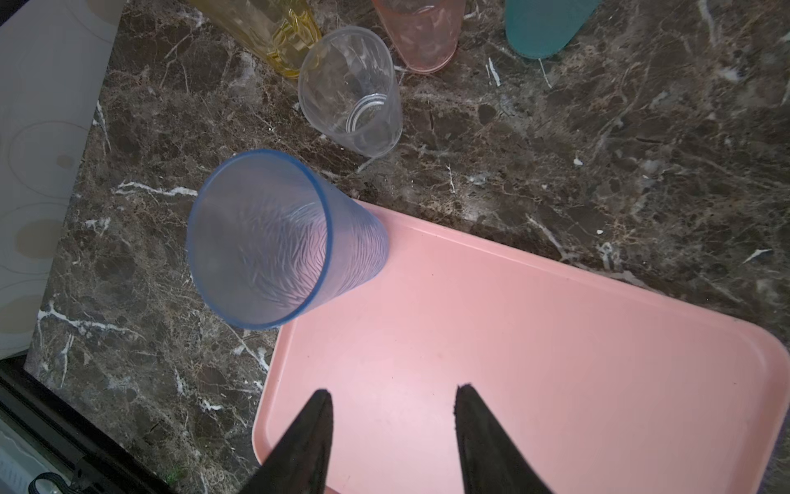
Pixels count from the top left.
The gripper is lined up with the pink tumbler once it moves 0.02 metres to the right and 0.13 metres up.
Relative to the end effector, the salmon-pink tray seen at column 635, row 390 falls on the right.
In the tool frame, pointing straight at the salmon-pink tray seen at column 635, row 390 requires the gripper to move down.
